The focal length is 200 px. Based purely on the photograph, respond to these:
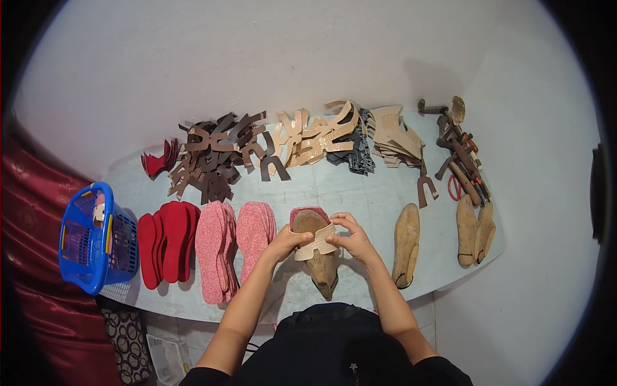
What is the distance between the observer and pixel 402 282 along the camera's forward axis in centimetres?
43.7

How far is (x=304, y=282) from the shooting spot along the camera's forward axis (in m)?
0.505

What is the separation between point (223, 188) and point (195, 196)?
0.122 meters

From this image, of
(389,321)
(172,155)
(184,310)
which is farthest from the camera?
(172,155)

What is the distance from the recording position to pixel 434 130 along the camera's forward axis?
69.0cm

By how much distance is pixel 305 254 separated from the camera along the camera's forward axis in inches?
15.65

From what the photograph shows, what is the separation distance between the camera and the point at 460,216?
0.517m

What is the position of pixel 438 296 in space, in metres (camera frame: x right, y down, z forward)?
(0.905, 0.684, 0.968)

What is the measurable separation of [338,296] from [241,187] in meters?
0.448

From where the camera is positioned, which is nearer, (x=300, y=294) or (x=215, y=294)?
(x=215, y=294)

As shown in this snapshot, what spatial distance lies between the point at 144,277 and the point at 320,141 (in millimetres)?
736

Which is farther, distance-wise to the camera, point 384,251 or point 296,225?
point 384,251

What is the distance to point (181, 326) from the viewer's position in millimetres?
1037

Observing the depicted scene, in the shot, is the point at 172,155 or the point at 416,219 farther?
the point at 172,155

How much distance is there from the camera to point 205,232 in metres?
0.490

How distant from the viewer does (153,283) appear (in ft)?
1.417

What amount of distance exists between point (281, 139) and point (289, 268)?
441 mm

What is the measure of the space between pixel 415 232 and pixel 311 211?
1.045 ft

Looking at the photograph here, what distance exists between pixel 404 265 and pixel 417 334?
22.5 cm

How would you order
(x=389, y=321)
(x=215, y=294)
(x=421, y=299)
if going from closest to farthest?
(x=389, y=321) < (x=215, y=294) < (x=421, y=299)

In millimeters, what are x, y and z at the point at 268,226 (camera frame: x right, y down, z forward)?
(-96, 91, 546)

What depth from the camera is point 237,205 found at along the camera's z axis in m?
0.612

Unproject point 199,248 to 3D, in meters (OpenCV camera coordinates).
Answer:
(-0.284, 0.150, 0.474)
